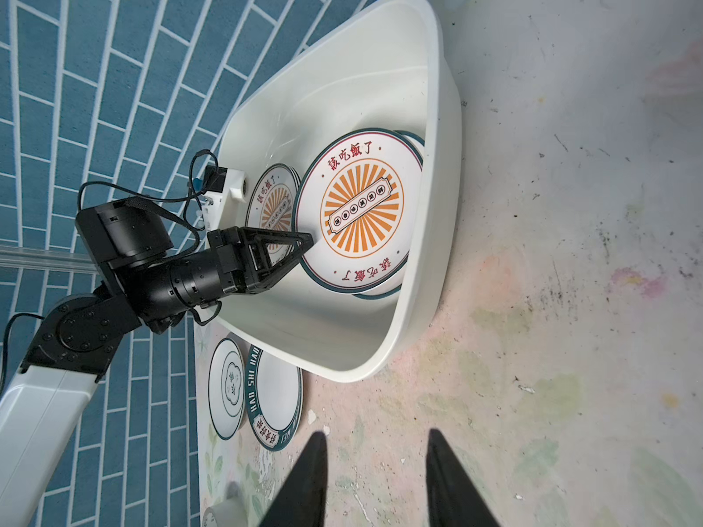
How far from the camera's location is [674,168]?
0.182 m

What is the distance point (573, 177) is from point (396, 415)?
0.266 metres

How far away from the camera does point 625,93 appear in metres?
0.206

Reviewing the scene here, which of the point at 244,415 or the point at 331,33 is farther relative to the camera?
the point at 244,415

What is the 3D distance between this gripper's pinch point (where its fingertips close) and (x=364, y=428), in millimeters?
285

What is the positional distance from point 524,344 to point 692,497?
0.117 metres

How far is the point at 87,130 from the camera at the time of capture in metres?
0.519

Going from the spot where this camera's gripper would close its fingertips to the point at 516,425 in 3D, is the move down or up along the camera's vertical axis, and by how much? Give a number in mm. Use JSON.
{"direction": "down", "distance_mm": 69}

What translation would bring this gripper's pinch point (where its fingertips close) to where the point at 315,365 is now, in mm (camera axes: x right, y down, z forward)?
(-38, 36, 186)

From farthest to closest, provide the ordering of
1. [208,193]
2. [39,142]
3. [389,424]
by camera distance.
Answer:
[39,142]
[208,193]
[389,424]

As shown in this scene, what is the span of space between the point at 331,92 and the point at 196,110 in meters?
0.255

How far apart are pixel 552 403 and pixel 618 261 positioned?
108mm

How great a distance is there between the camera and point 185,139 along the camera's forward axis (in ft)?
1.862

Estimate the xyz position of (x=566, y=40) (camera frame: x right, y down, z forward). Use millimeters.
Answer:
(177, -172, 239)

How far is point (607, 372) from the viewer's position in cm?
19.1

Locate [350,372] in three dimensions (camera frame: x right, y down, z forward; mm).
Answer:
(0, 85, 241)

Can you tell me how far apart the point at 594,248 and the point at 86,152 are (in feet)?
2.421

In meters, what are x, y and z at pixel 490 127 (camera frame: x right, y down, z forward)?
(0.132, -0.120, 0.277)

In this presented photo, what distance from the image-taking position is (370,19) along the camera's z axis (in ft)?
0.956

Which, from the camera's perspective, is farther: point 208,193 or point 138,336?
point 138,336

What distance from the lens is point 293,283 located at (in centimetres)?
48.6

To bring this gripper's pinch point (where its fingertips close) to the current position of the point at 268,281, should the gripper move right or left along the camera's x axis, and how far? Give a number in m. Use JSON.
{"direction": "left", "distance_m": 0.099}

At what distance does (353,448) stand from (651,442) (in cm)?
28.1

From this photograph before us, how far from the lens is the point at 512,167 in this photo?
25.8 cm

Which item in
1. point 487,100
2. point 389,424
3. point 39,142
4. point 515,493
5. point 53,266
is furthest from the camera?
point 53,266

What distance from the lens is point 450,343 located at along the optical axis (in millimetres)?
279

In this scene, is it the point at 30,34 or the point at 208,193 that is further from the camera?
the point at 30,34
